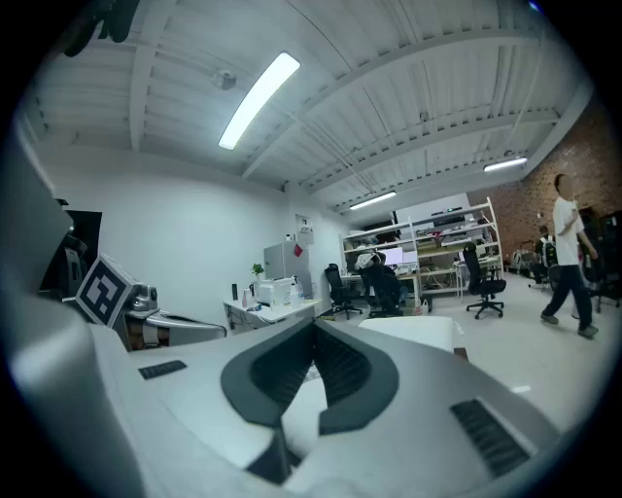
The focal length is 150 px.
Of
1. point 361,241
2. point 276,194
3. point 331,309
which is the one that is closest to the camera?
point 276,194

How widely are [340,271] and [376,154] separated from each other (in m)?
2.85

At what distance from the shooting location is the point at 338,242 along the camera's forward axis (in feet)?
13.78

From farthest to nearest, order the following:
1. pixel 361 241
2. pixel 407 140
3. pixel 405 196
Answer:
pixel 361 241
pixel 405 196
pixel 407 140

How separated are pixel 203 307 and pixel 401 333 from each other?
6.695ft

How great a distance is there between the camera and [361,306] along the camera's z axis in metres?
3.16

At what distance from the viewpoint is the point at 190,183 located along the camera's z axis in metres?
1.56

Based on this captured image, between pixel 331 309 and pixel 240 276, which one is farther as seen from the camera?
pixel 331 309

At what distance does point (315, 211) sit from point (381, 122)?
211.4cm

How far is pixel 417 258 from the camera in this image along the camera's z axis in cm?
248.6

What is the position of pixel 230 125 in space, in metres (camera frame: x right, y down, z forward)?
(-0.756, -1.133, 1.006)

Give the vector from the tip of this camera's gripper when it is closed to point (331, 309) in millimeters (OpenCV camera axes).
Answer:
(429, 1294, 2949)

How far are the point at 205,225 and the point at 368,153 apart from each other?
2761mm

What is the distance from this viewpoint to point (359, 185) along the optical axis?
3.25 metres

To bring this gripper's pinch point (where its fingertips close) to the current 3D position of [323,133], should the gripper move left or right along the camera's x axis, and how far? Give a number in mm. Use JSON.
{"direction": "right", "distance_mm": 151}

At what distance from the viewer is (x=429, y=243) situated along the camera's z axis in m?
2.74

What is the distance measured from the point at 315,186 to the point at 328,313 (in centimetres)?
273.5

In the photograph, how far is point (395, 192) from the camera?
2.77m

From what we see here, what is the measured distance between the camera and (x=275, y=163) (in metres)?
2.24

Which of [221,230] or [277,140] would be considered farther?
[221,230]

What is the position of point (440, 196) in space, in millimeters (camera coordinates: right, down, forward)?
(3263, -1317, 2900)

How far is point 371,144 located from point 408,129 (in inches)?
23.85

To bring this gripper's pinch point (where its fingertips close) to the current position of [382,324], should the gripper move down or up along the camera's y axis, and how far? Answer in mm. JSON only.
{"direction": "down", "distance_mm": 267}

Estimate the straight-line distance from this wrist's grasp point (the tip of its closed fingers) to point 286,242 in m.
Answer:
1.94

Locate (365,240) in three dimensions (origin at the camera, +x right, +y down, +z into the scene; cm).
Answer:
(168.7, -24.9, 446.5)

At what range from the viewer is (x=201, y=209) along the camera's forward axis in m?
1.66

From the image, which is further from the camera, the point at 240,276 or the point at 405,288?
the point at 405,288
